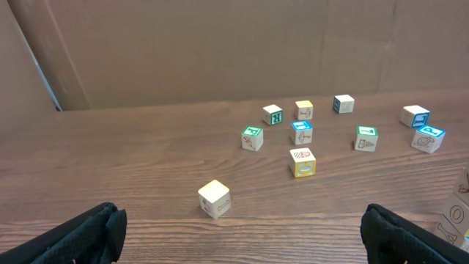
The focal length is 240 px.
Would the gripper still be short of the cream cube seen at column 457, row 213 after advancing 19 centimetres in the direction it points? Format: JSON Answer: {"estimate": false}
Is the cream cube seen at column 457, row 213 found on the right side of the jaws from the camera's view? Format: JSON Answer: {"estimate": true}
